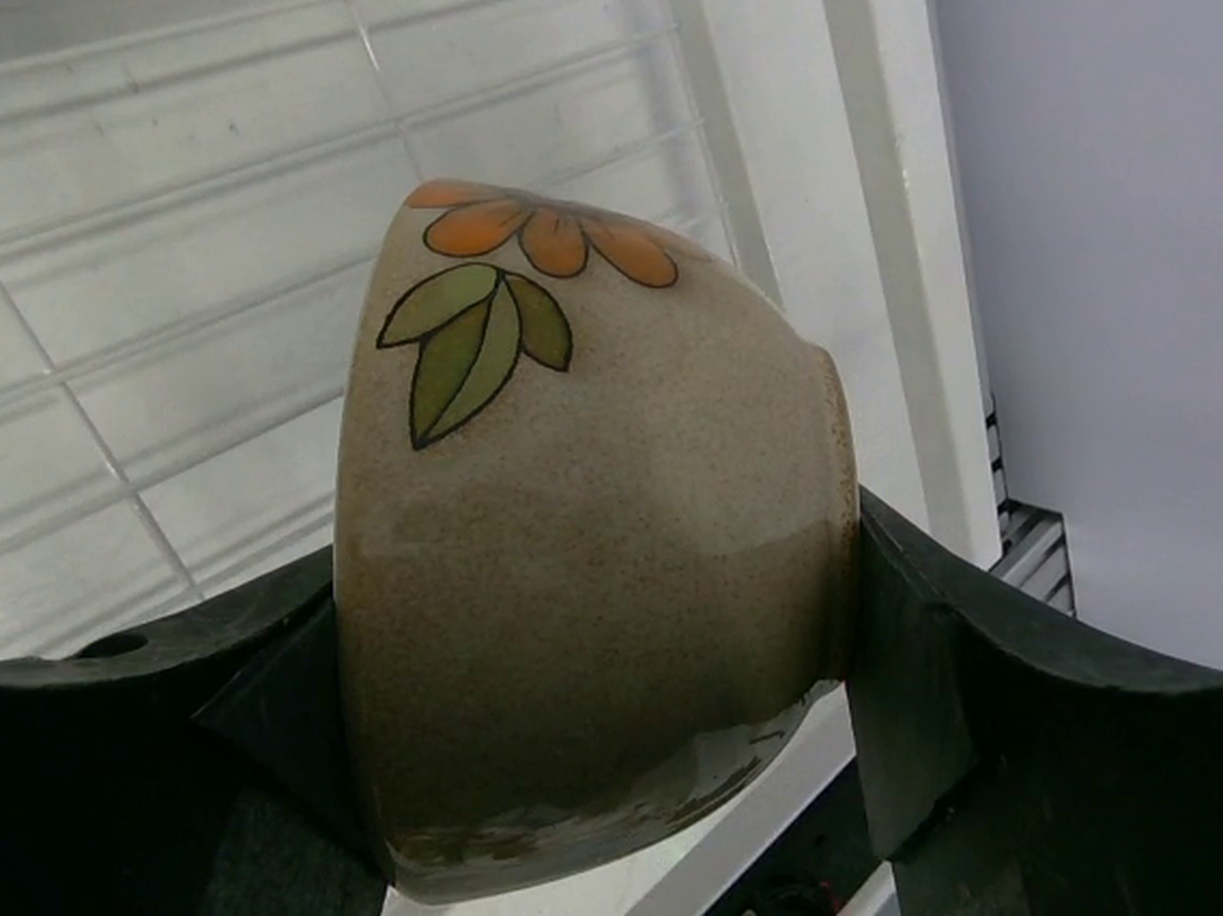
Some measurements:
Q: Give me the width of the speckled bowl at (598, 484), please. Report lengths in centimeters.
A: About 6.9 cm
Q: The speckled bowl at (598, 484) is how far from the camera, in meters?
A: About 0.103 m
